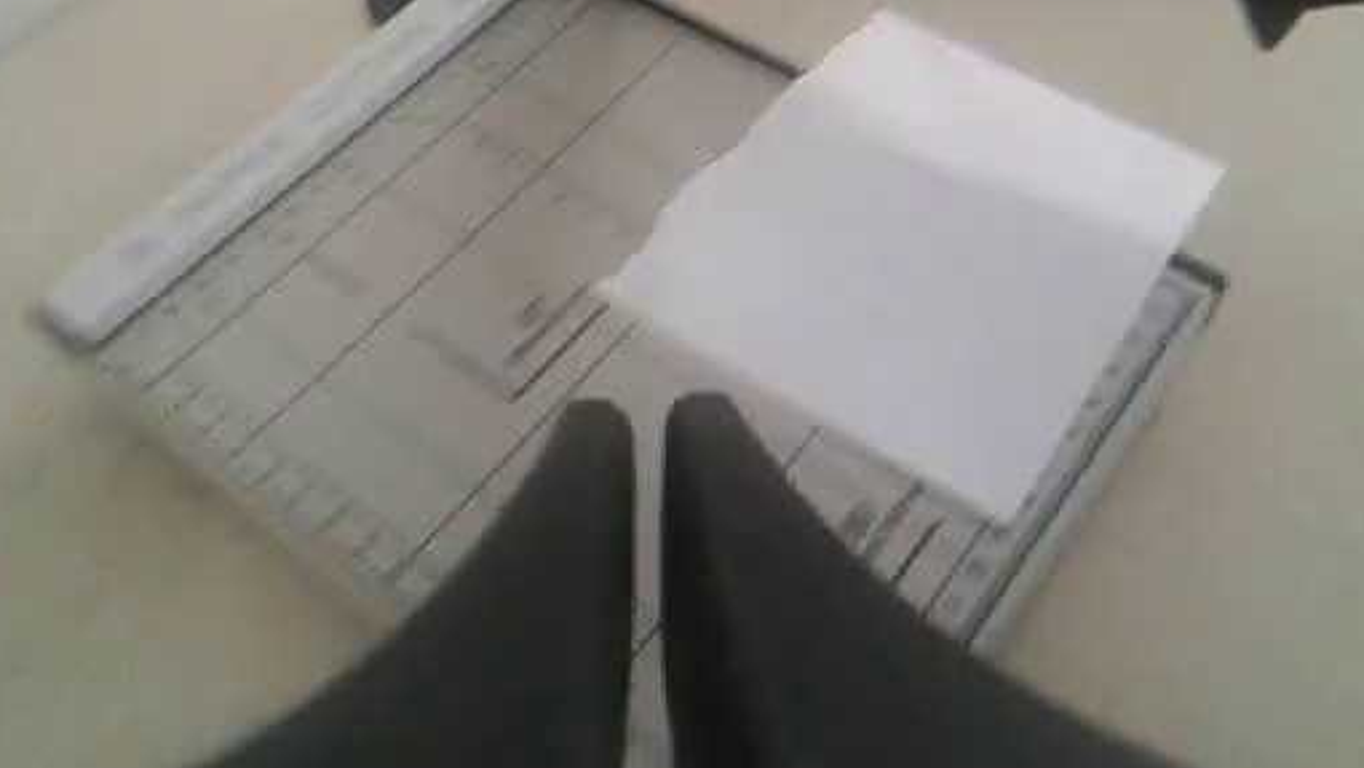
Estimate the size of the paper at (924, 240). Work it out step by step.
Actual size ~ 10.5 cm
Edges: (744, 138), (1114, 347)
Size in the image = sqrt((1114 - 744)**2 + (347 - 138)**2) = 425 px
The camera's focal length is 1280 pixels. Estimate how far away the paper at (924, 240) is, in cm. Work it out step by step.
Depth = focal length * actual size / size in the image = 1280 * 10.5 / 425 = 31.6 cm
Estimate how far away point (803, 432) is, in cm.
29.0
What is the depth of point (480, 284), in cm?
32.1
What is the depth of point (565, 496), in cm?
9.5
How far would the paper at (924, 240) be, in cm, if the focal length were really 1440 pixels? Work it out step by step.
Depth = focal length * actual size / size in the image = 1440 * 10.5 / 425 = 35.6 cm
